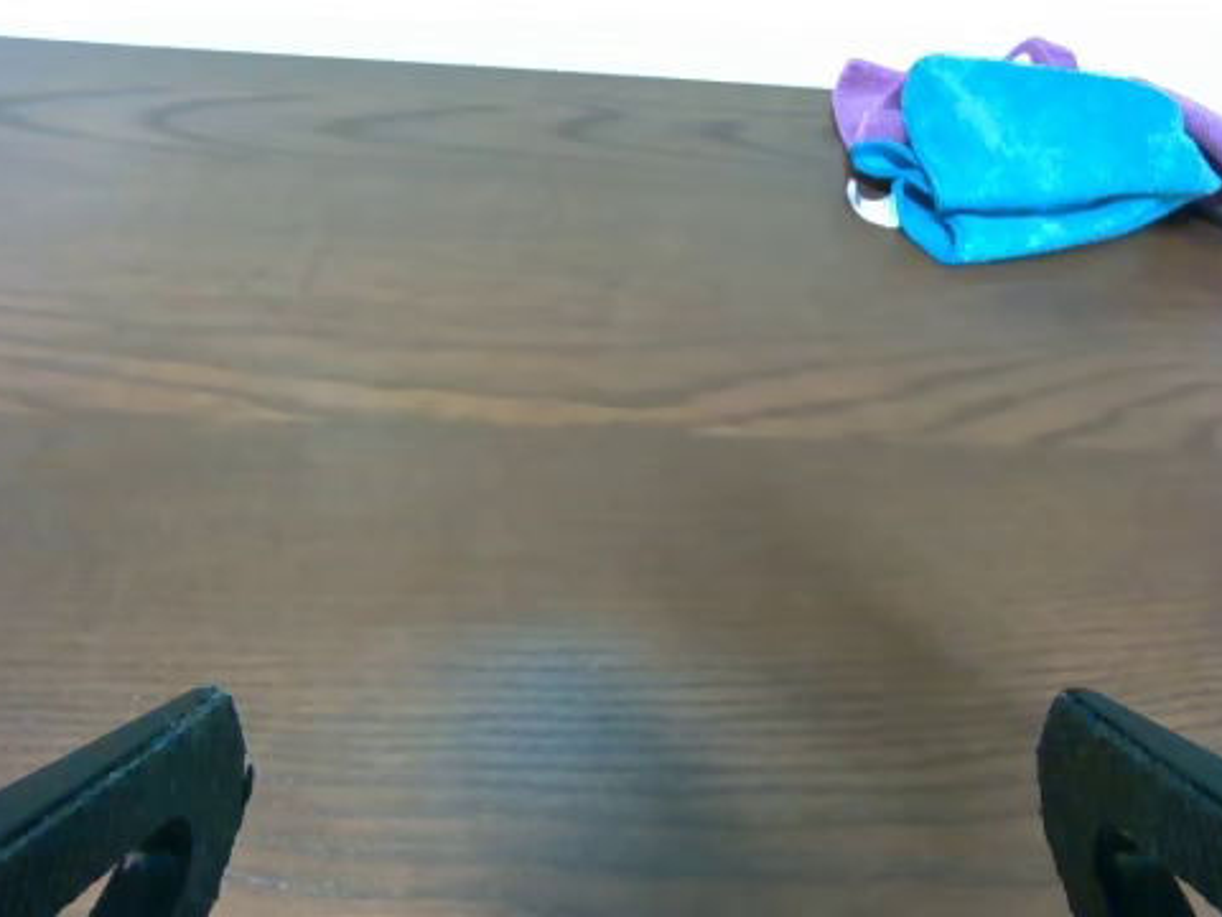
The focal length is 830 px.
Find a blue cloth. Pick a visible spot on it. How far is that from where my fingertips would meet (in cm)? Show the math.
Where the fingertips would meet: at (629, 758), depth ≈ 9.5 cm
Blue cloth: at (1050, 161), depth ≈ 41.5 cm
Forward = object depth − fingertip depth = 41.5 − 9.5 = 32.0 cm
Right of the fingertips ≈ 21.2 cm
Down from the fingertips ≈ -18.3 cm
Straight-line distance = √(forward² + right² + down²) = √(32.0² + 21.2² + (-18.3)²) = 42.5 cm
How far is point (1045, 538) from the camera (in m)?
0.300
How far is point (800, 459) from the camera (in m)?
0.318
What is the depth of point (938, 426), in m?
0.337
